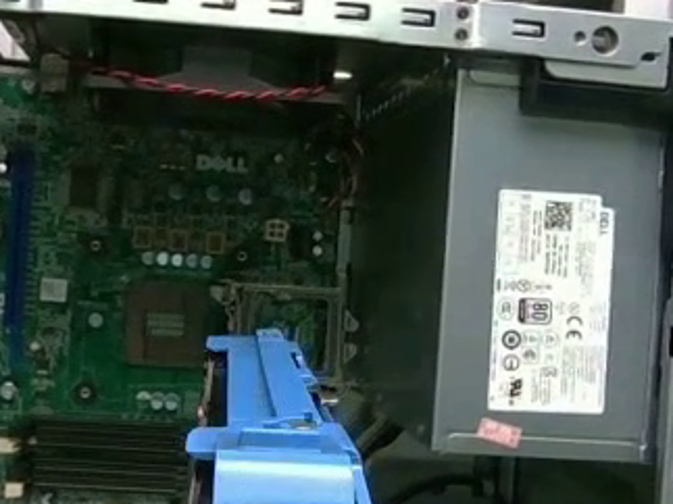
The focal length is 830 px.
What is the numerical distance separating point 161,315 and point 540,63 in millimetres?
221

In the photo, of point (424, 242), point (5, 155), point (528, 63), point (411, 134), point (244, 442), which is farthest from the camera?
point (5, 155)

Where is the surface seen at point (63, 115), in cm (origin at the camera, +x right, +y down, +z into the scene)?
(-13.7, -6.9, 40.1)

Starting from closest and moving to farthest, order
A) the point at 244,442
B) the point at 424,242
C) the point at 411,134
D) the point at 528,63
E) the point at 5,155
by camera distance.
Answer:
1. the point at 244,442
2. the point at 528,63
3. the point at 424,242
4. the point at 411,134
5. the point at 5,155

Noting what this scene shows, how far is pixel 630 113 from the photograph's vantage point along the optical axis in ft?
0.995

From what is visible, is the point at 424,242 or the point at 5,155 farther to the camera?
the point at 5,155

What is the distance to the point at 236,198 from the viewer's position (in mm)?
419

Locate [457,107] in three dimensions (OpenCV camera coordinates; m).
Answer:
(0.041, -0.050, 0.295)

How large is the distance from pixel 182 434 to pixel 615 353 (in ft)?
0.696

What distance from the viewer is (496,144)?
298 millimetres

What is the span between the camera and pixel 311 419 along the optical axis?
0.456 feet

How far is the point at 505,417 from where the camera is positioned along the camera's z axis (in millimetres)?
299

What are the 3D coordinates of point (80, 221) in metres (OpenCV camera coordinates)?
(-0.129, -0.015, 0.404)

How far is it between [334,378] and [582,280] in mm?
145

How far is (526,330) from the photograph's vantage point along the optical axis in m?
0.300

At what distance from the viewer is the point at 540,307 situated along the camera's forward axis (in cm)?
30.1

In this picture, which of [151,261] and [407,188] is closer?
[407,188]

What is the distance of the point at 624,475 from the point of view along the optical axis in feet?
1.078

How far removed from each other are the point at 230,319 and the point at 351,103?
0.422ft

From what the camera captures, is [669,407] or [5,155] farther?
[5,155]

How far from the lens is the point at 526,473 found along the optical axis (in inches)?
17.53

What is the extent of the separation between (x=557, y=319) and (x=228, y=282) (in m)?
0.172

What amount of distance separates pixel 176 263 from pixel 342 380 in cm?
10.0
